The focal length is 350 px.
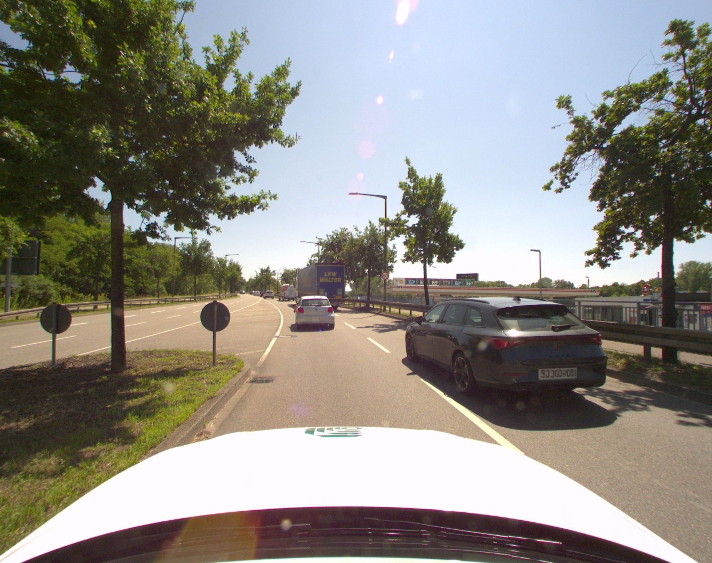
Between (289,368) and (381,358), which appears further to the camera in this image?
(381,358)

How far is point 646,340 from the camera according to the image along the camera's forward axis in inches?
257

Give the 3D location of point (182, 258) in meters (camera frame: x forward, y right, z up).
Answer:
(50.20, -25.86, 3.38)

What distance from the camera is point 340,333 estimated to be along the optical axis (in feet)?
44.1

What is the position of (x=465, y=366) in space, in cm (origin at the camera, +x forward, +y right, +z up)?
(527, 159, -124)

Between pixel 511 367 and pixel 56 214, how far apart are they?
8.67 m

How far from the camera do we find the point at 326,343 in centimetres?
1081

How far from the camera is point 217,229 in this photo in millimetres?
7039

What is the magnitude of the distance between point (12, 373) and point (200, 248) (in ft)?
159

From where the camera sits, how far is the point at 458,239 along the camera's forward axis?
19.3 metres

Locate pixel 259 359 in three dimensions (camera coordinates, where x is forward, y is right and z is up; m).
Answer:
(8.28, -2.37, -1.88)

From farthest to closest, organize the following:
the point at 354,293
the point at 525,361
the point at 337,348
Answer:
the point at 354,293, the point at 337,348, the point at 525,361

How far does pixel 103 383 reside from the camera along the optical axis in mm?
5257

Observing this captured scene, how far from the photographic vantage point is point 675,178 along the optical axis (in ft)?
21.5

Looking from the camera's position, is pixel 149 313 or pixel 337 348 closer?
pixel 337 348

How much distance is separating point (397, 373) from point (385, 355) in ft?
5.85

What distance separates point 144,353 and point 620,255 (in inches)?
452

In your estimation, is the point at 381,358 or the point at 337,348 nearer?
the point at 381,358

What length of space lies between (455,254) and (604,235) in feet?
35.7

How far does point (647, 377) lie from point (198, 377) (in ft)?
23.9

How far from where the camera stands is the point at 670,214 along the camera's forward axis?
23.0 feet

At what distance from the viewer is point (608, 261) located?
880 cm

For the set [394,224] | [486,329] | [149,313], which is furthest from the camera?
[149,313]
